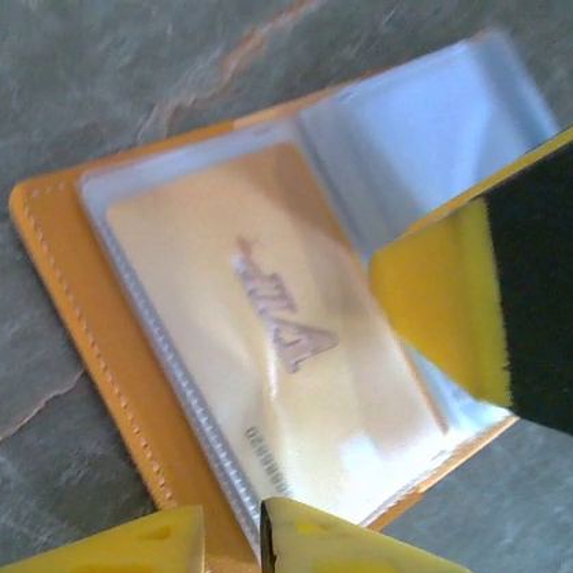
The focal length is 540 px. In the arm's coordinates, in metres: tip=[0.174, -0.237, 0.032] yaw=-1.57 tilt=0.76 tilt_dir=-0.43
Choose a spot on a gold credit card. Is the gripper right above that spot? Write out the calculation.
Gold credit card: pixel (257, 343)
Going straight down, the gripper lands at: (195, 516)
Gap right in the picture: about 0.013 m
Gap up in the picture: about 0.037 m
Picture right, in the arm's axes = (cos(yaw), sin(yaw)) = (cos(-1.57), sin(-1.57)) = (0.001, -1.000)
Picture up, in the arm's axes = (-sin(yaw), cos(yaw)) = (1.000, 0.001)
Move = gap right * picture right + gap up * picture up = 0.013 * (0.001, -1.000) + 0.037 * (1.000, 0.001) = (0.037, -0.013) m
Goal = tip + move = (0.174, -0.237) + (0.037, -0.013) = (0.211, -0.250) m
Length of the move = sqrt(0.037^2 + (-0.013)^2) = 0.039 m
Lined up (within 0.02 m)? 0.039 >= 0.02, so no
